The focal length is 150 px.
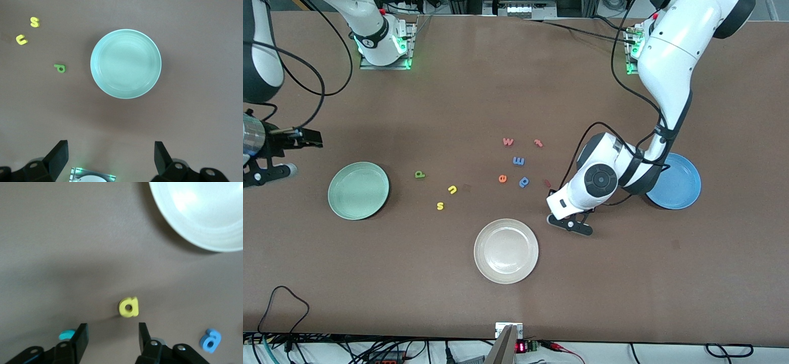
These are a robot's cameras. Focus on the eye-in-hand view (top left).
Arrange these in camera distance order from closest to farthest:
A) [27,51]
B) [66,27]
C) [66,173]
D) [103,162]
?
[66,27]
[27,51]
[103,162]
[66,173]

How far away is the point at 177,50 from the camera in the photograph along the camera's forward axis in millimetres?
413

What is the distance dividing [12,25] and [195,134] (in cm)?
66.9

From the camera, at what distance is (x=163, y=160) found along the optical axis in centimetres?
11.4

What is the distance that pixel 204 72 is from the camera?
17.13 inches

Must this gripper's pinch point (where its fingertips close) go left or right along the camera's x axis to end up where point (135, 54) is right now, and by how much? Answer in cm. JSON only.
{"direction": "right", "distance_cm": 4.7}

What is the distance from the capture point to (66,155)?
0.150 metres

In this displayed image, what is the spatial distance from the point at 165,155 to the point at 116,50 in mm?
345

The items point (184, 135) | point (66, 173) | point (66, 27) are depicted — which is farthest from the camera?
point (66, 173)

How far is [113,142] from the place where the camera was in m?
0.555

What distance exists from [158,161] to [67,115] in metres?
0.446

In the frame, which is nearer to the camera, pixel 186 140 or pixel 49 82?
pixel 49 82

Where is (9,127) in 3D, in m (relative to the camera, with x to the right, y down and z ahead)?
(-0.422, 0.137, 0.546)

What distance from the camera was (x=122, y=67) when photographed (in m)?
0.436

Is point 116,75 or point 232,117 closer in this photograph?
point 116,75

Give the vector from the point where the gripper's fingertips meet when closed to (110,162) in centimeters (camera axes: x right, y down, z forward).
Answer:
(-3.7, 23.0, 43.5)

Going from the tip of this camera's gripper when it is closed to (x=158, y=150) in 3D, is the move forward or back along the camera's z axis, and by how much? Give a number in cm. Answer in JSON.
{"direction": "back", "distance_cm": 3.4}

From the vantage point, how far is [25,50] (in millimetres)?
428

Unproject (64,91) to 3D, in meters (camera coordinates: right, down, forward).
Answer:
(-0.188, 0.000, 0.477)

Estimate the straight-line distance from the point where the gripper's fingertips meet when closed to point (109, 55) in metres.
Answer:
0.306

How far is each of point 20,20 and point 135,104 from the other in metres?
0.409

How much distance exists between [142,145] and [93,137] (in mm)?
186

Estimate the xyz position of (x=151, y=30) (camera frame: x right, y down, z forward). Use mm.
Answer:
(78, -165, 394)

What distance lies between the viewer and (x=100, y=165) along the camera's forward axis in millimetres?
611

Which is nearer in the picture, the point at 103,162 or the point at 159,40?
the point at 159,40

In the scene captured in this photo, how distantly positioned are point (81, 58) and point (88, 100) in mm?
138

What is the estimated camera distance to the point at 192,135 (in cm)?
53.0
